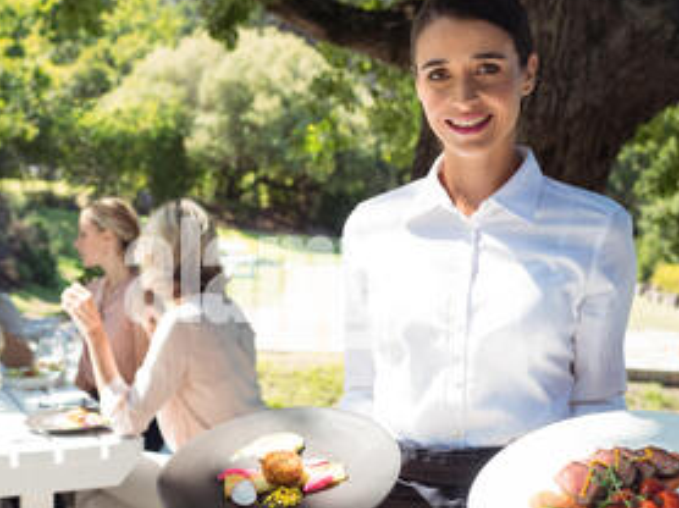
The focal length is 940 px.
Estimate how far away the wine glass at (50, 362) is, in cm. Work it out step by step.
Edges: (48, 336), (51, 388)
Actual size ~ 21.0 cm
Size in the image = sqrt((51 - 48)**2 + (388 - 336)**2) = 52 px
Depth = focal length * actual size / size in the image = 940 * 21.0 / 52 = 379.6 cm
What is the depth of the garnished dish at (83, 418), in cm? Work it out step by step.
Edges: (65, 417), (107, 424)
Actual size ~ 14.2 cm
Size in the image = sqrt((107 - 65)**2 + (424 - 417)**2) = 43 px
Depth = focal length * actual size / size in the image = 940 * 14.2 / 43 = 310.4 cm
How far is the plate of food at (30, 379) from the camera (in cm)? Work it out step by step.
Edges: (4, 380), (54, 380)
Actual size ~ 20.9 cm
Size in the image = 54 - 4 = 50 px
Depth = focal length * actual size / size in the image = 940 * 20.9 / 50 = 392.9 cm
